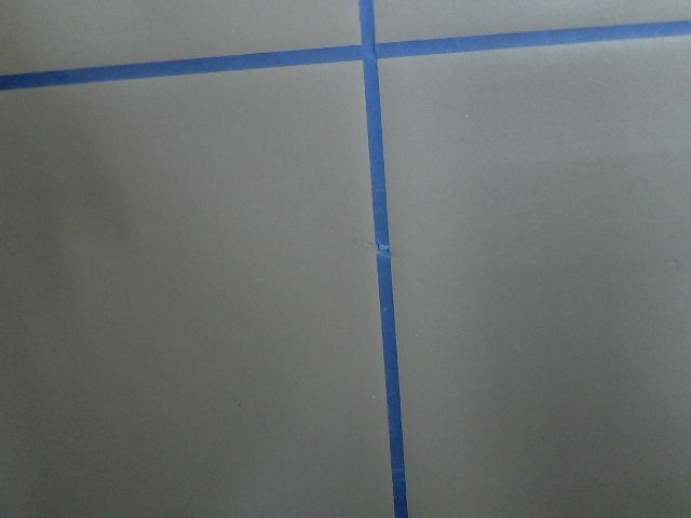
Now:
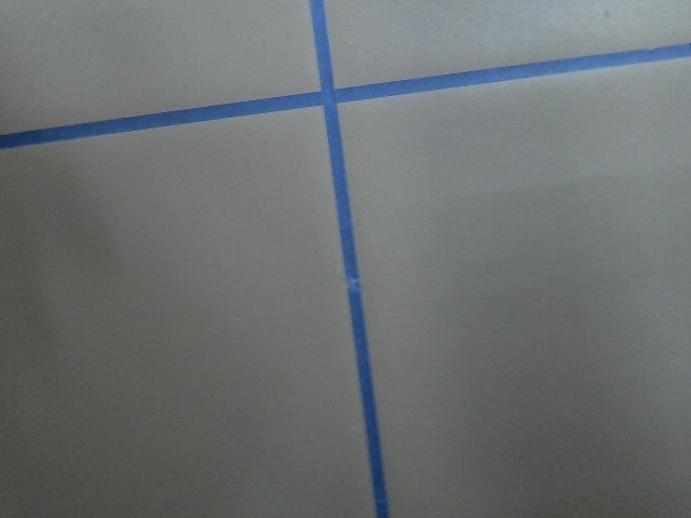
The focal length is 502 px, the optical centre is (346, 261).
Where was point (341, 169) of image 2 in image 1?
[378, 130]
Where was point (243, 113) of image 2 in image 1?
[278, 64]
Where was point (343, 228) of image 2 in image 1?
[376, 192]
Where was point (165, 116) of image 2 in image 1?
[196, 62]
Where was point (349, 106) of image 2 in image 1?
[390, 62]
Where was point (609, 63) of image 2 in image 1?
[668, 31]
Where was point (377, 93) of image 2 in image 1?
[421, 50]
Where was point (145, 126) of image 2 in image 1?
[174, 73]
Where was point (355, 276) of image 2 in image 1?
[385, 243]
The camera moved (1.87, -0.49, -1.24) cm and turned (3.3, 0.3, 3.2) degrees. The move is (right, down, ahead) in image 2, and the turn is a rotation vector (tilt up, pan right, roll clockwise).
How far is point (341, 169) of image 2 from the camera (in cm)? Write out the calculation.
Match in image 1: (378, 130)
Lens distortion: small
With the camera's turn undone = (378, 130) rotated by (-3.3, -0.3, -3.2) degrees = (368, 159)
Disparity in x = 368 - 341 = 27 px
Pixels from centre = 368 - 346 = 22 px
Depth = (focal length × move right - pixels from centre × move ahead) / disparity = (502 × 1.87 - 22 × (-1.24)) / 27 = (938.74 - (-27.28)) / 27 = 966.02 / 27 = 35.8 cm
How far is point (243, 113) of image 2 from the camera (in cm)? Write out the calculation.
Match in image 1: (278, 64)
Lens distortion: small
With the camera's turn undone = (278, 64) rotated by (-3.3, -0.3, -3.2) degrees = (267, 101)
Disparity in x = 267 - 243 = 24 px
Pixels from centre = 267 - 346 = -79 px
Depth = (focal length × move right - pixels from centre × move ahead) / disparity = (502 × 1.87 - (-79) × (-1.24)) / 24 = (938.74 - 97.96) / 24 = 840.78 / 24 = 35.0 cm
